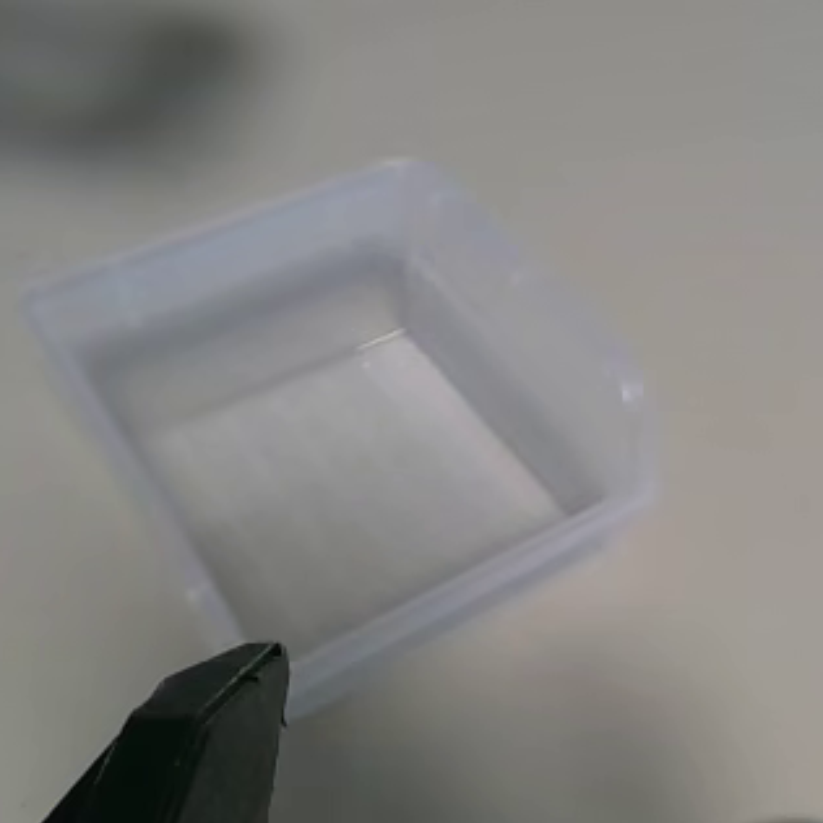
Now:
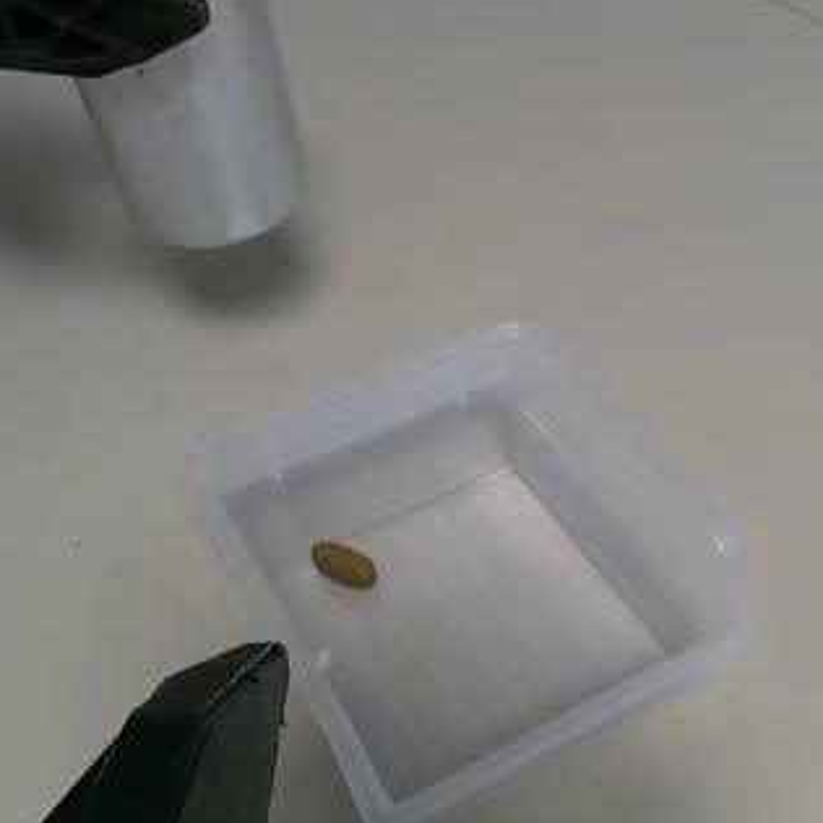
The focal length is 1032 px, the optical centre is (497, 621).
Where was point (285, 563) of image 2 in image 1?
[148, 426]
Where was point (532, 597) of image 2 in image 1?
[423, 460]
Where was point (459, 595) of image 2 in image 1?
[342, 457]
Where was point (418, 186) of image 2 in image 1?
[303, 34]
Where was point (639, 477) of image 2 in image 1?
[539, 329]
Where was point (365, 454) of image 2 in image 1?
[236, 303]
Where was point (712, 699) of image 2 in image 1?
[617, 564]
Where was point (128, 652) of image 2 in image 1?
out of view
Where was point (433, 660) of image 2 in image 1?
[312, 525]
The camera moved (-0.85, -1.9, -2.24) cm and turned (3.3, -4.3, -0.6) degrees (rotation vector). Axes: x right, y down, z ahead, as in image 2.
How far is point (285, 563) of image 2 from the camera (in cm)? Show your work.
Match in image 1: (148, 426)
Lens distortion: small
Without the rotation = (148, 426) rotated by (-3.3, 4.3, 0.6) degrees = (237, 487)
Disparity in y = 487 - 563 = -76 px
Pixels from centre = 487 - 621 = -134 px
Depth = (focal length * move down - pixels from centre * move ahead) / disparity = (1032 * (-1.9) - (-134) * (-2.24)) / (-76) = (-1960.8 - 300.16) / (-76) = -2260.96 / (-76) = 29.7 cm
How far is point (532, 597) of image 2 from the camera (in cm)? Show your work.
Match in image 1: (423, 460)
Lens distortion: small
Without the rotation = (423, 460) rotated by (-3.3, 4.3, 0.6) degrees = (502, 520)
Disparity in y = 520 - 597 = -77 px
Pixels from centre = 520 - 621 = -101 px
Depth = (focal length * move down - pixels from centre * move ahead) / disparity = (1032 * (-1.9) - (-101) * (-2.24)) / (-77) = (-1960.8 - 226.24) / (-77) = -2187.04 / (-77) = 28.4 cm
